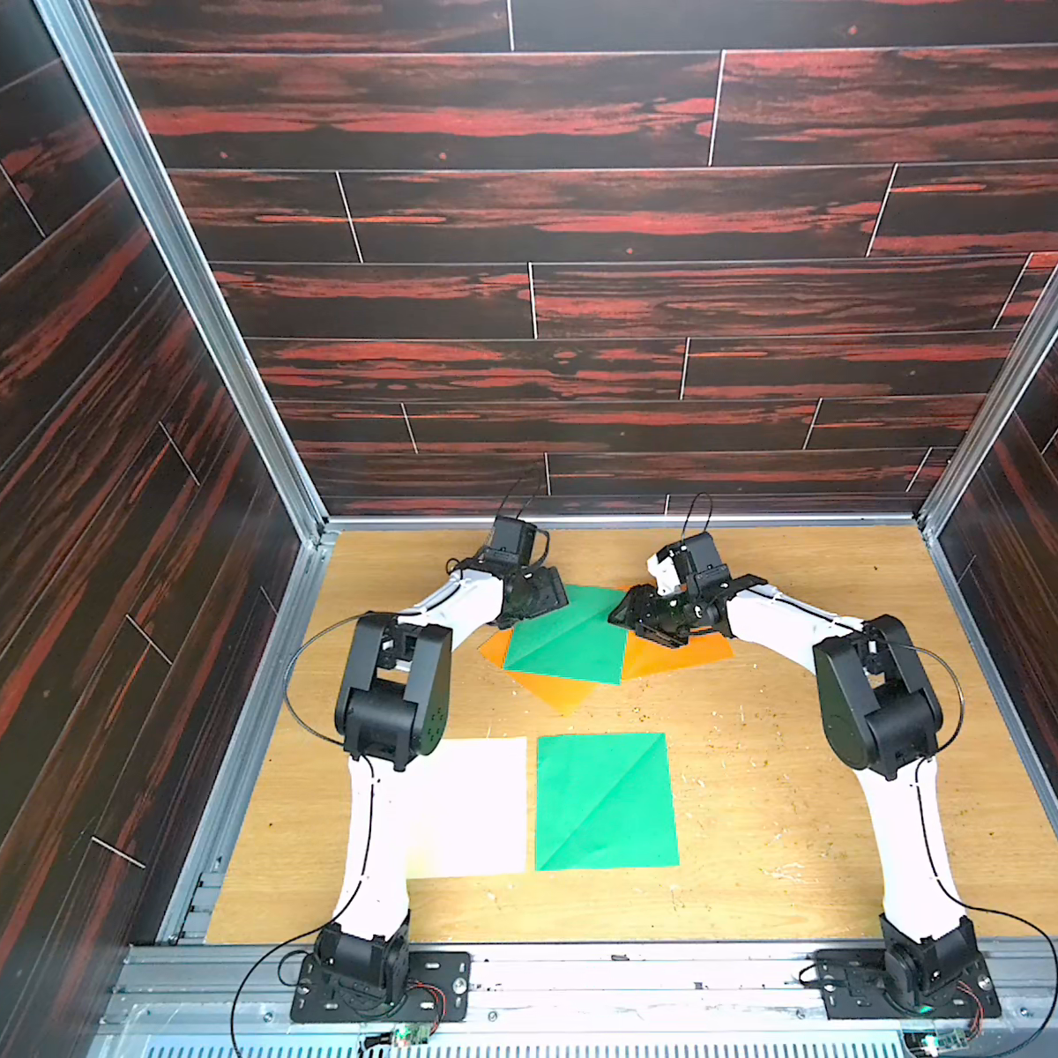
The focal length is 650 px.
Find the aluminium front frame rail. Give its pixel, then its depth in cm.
(233, 999), 68.6 cm
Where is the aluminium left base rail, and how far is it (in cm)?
(189, 920), 82.2 cm
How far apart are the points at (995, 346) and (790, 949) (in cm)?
91.2
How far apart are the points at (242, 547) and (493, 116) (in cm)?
71.5
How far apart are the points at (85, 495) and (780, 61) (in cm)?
89.6
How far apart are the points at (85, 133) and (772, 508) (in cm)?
112.7
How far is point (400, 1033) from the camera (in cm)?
71.1
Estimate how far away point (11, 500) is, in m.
0.62
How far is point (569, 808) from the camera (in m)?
0.90
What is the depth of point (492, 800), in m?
0.89
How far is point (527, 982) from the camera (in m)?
0.77
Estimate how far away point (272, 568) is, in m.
1.14
